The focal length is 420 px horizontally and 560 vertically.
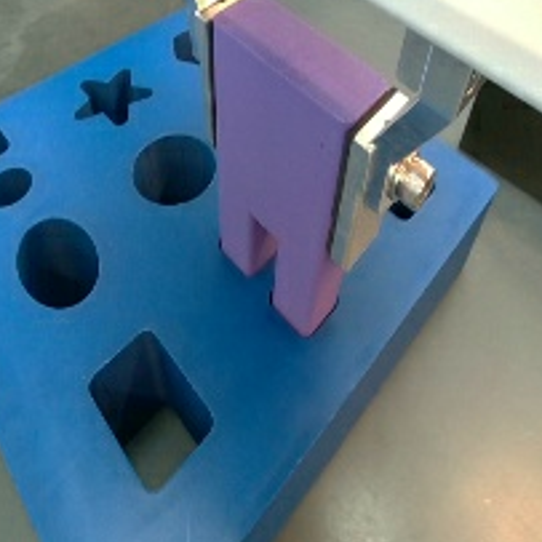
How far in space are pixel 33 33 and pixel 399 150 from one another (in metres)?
0.32

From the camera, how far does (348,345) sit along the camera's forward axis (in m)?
0.17

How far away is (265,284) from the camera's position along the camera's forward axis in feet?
0.60

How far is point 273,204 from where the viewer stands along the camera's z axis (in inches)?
5.80

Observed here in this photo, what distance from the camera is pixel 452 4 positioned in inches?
2.76

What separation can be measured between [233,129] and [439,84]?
0.242 ft

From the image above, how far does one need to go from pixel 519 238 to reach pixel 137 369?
0.788ft

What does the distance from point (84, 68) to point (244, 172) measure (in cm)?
16.9

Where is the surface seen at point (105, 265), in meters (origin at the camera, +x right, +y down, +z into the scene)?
(-0.073, -0.002, 0.183)

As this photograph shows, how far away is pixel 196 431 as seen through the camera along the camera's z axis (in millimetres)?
186

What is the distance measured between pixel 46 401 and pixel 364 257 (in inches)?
5.40

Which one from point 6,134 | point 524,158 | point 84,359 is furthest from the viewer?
point 524,158

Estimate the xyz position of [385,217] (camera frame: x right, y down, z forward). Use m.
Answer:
(0.056, -0.019, 0.204)

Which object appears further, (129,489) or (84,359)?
(84,359)

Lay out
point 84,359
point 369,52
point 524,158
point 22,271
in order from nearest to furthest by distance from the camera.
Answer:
point 84,359
point 22,271
point 524,158
point 369,52

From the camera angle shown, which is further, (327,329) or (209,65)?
(327,329)

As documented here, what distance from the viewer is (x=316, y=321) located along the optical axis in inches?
6.50

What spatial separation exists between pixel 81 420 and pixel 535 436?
0.21 meters

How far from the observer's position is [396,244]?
0.644ft

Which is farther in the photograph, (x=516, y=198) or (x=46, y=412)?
(x=516, y=198)

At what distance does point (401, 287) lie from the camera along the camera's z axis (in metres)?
0.18

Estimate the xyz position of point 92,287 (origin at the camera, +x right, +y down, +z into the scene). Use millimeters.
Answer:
(-97, 7, 223)

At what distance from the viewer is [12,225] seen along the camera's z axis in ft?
0.63
